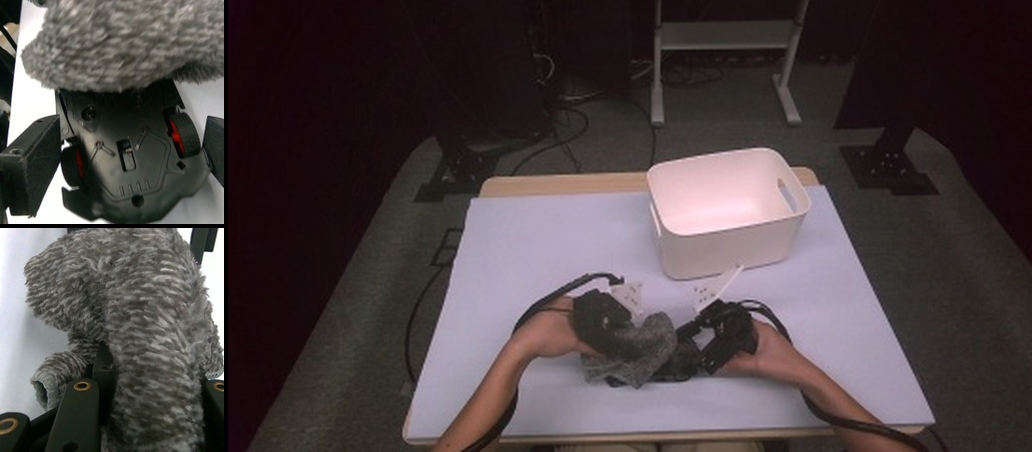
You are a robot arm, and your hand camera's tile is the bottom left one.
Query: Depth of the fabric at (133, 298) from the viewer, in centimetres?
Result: 7.2 cm
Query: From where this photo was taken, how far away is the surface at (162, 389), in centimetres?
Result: 6.4 cm
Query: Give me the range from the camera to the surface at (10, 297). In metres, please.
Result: 0.163 m
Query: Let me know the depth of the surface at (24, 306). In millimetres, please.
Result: 163 mm
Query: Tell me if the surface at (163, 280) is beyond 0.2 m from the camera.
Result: nope
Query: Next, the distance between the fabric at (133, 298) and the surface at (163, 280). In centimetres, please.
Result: 1.2 cm
